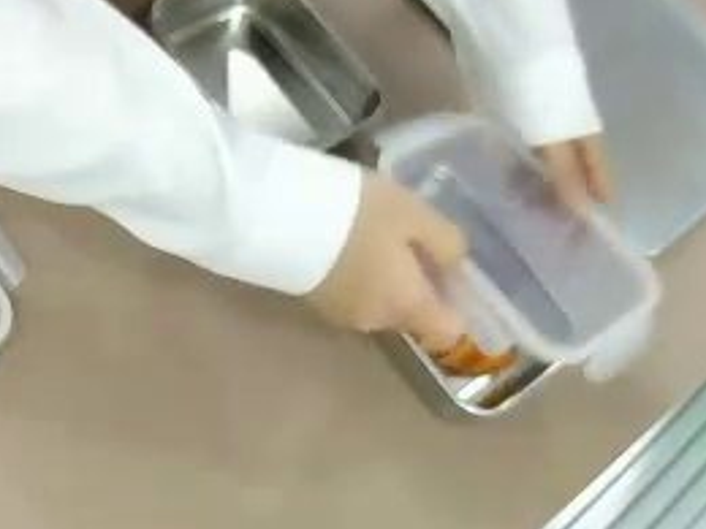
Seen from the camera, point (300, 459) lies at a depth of 0.70 metres.
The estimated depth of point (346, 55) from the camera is 0.80 metres.
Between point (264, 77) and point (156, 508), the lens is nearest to point (156, 508).
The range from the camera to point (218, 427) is 0.69 metres.
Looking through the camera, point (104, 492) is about 0.64 metres away.
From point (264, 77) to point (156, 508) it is 0.38 metres.
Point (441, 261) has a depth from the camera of 0.63 metres.
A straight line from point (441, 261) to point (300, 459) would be 0.18 metres long.
